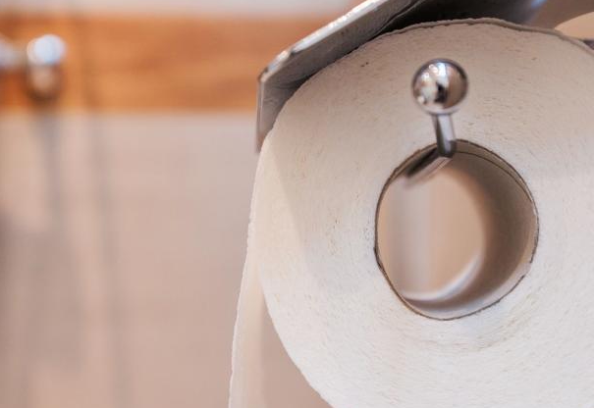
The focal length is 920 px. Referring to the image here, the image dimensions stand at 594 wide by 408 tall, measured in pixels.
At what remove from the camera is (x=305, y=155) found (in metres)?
0.32

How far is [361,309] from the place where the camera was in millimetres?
320

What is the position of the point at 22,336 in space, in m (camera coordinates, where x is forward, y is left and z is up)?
(1.08, 0.32, -0.15)

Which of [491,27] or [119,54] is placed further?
[119,54]

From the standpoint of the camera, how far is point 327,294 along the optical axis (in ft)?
1.05

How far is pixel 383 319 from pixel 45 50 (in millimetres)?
853

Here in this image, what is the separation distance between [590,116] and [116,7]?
0.87 meters

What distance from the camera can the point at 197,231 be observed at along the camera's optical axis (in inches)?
42.9

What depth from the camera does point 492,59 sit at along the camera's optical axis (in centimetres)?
31

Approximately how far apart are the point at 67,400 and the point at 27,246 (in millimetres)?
185

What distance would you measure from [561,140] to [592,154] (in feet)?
0.04

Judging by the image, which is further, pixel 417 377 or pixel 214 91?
pixel 214 91

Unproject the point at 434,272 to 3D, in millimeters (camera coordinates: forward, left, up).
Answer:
(912, -136, -67)

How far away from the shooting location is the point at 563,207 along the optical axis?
31cm

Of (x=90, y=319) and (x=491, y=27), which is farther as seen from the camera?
(x=90, y=319)

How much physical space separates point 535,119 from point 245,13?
81 centimetres

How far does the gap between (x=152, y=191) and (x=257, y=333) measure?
0.74 m

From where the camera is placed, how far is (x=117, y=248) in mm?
1089

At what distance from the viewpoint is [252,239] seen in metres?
0.33

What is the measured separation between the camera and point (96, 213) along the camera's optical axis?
1087 millimetres

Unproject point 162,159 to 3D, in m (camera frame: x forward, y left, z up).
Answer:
(1.09, 0.16, 0.05)
